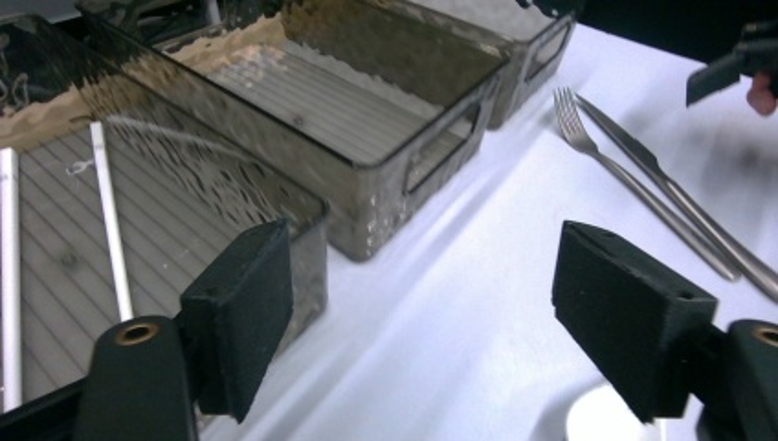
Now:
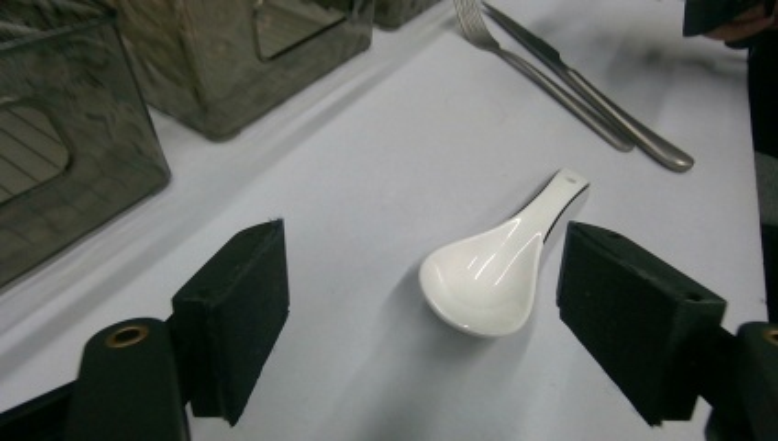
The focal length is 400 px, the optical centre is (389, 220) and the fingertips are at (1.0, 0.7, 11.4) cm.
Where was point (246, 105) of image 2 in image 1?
[384, 229]
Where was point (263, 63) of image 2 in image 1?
[405, 197]
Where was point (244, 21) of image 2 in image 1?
[401, 172]
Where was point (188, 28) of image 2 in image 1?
[361, 190]
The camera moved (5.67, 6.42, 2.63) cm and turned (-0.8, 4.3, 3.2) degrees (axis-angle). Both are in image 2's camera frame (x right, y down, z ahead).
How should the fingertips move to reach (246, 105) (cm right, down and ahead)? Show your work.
In image 1: (384, 229)
Lens distortion: small
Corrected for the turn = (384, 229) rotated by (0.8, -4.3, -3.2) degrees = (354, 225)
Shift in y = 225 - 105 = 120 px
Pixels from centre = 225 - 220 = 5 px
Depth = (focal length × move down - pixels from centre × move ahead) / shift = (400 × 6.42 - 5 × 2.63) / 120 = (2568 - 13.15) / 120 = 2554.85 / 120 = 21.3 cm
Right of the camera = (x - centre x) × depth / focal length = (246 - 389) × 21.3 / 400 = -7.6 cm
Down from the camera = (y - centre y) × depth / focal length = (105 - 220) × 21.3 / 400 = -6.1 cm
Offset = (right, down, depth) - fingertips = (-7.6, -6.1, 21.3) - (1.0, 0.7, 11.4) = (-8.6, -6.8, 9.9) cm
Between the fingers? no
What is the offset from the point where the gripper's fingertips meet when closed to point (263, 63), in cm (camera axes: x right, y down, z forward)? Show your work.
In image 1: (405, 197)
Lens distortion: small
Corrected for the turn = (405, 197) rotated by (0.8, -4.3, -3.2) degrees = (374, 191)
Shift in y = 191 - 63 = 128 px
Pixels from centre = 191 - 220 = -29 px
Depth = (focal length × move down - pixels from centre × move ahead) / shift = (400 × 6.42 - (-29) × 2.63) / 128 = (2568 - (-76.27)) / 128 = 2644.27 / 128 = 20.7 cm
Right of the camera = (x - centre x) × depth / focal length = (263 - 389) × 20.7 / 400 = -6.5 cm
Down from the camera = (y - centre y) × depth / focal length = (63 - 220) × 20.7 / 400 = -8.1 cm
Offset = (right, down, depth) - fingertips = (-6.5, -8.1, 20.7) - (1.0, 0.7, 11.4) = (-7.5, -8.8, 9.3) cm
Between the fingers? no
